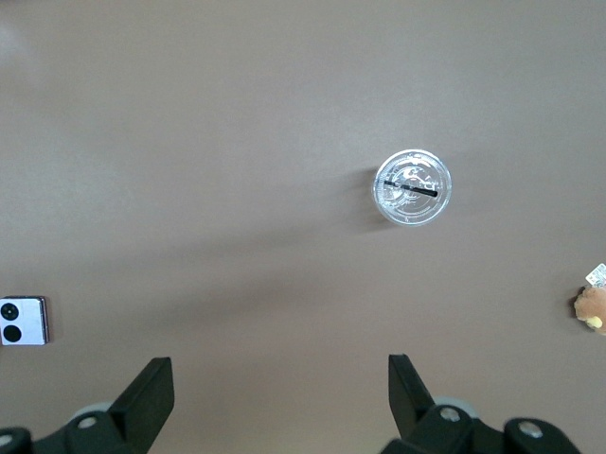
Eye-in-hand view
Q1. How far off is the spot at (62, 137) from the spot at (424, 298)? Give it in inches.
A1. 26.2in

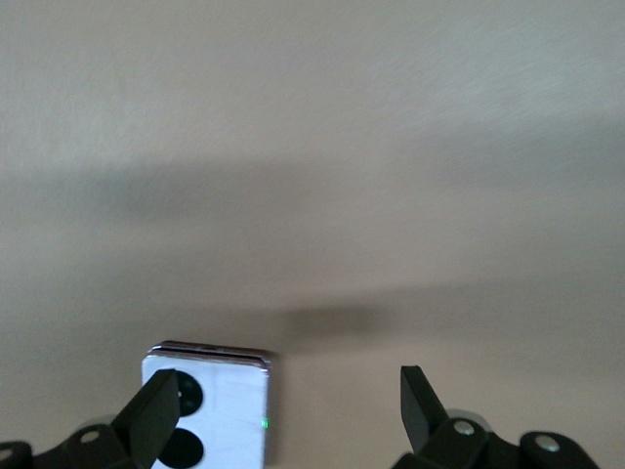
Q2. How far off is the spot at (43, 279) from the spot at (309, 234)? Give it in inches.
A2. 6.4in

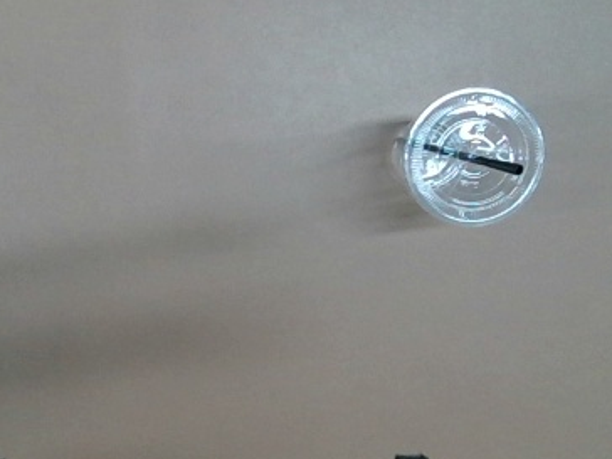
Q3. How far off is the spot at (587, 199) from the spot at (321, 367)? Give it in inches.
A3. 11.5in

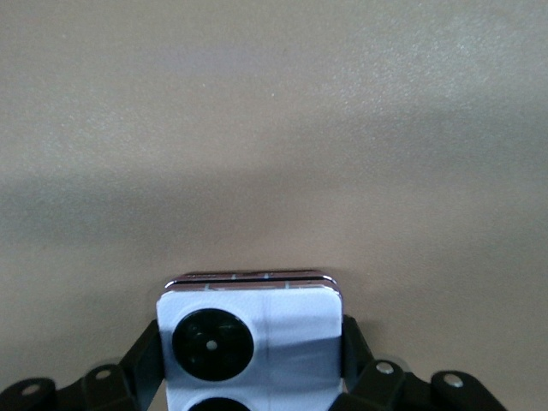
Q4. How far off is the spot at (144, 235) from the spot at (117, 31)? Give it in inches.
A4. 3.2in

